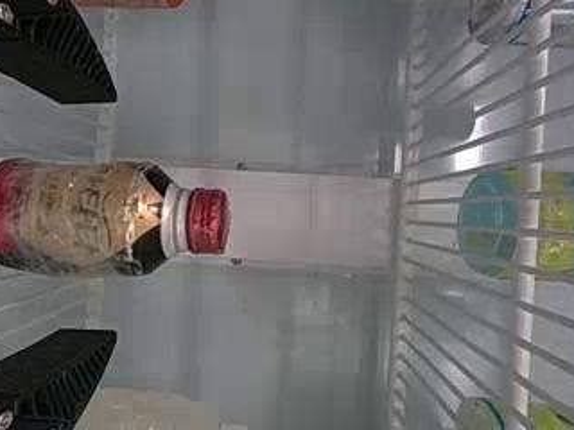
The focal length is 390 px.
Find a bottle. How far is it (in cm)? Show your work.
Position in the image: (92, 219)
Edge pixels: (101, 274), (103, 164)
Size in the image = √((103 - 101)² + (274 - 164)²) = 110 px
Physical size ≈ 5.8 cm
Depth = focal length × physical size / size in the image = 390 × 5.8 / 110 = 20.6 cm
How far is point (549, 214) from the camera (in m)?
0.190
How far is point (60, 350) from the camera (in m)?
0.148
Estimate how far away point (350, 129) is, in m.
0.373
